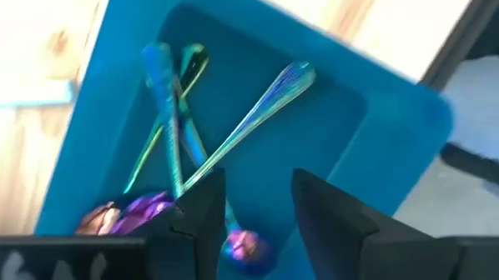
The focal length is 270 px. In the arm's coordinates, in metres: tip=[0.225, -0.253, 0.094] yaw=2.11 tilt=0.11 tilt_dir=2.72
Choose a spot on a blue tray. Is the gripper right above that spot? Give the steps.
Blue tray: pixel (361, 130)
Where the gripper would land: (237, 123)
Gap right in the image: about 0.096 m
Gap up in the image: about -0.009 m
Image right, in the arm's axes = (cos(yaw), sin(yaw)) = (cos(2.11), sin(2.11)) = (-0.513, 0.858)
Image up, in the arm's axes = (-sin(yaw), cos(yaw)) = (-0.858, -0.513)
Move = gap right * image right + gap up * image up = 0.096 * (-0.513, 0.858) + (-0.009) * (-0.858, -0.513) = (-0.042, 0.087) m
New position = tip + move = (0.225, -0.253) + (-0.042, 0.087) = (0.183, -0.166) m
Distance to move = sqrt((-0.042)^2 + 0.087^2) = 0.097 m
Lined up (within 0.02 m)? 0.097 >= 0.02, so no
